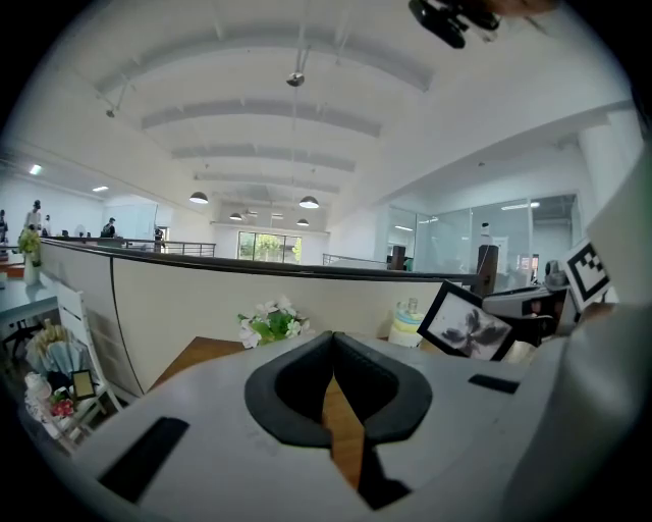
measured depth of the spot at pixel (373, 325) = 0.59 m.
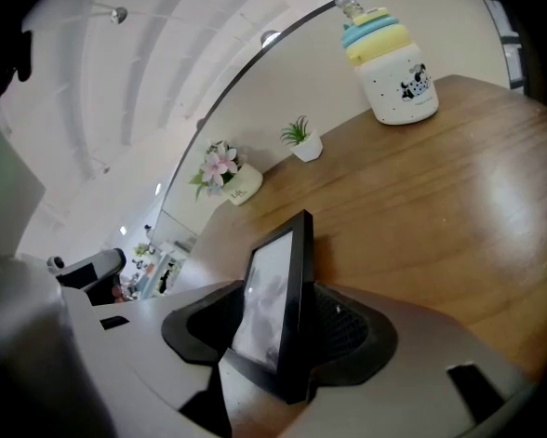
measured depth of the spot at pixel (392, 277) = 0.08 m.
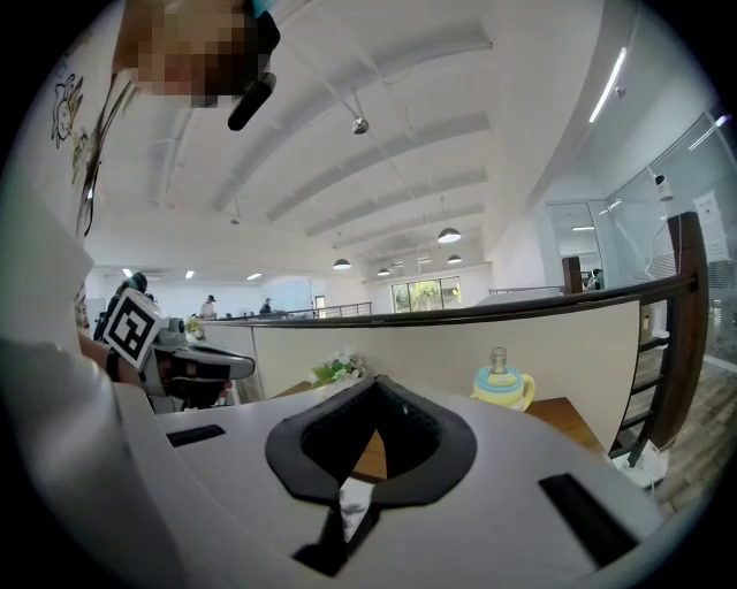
measured depth of the spot at pixel (366, 254) = 6.21 m.
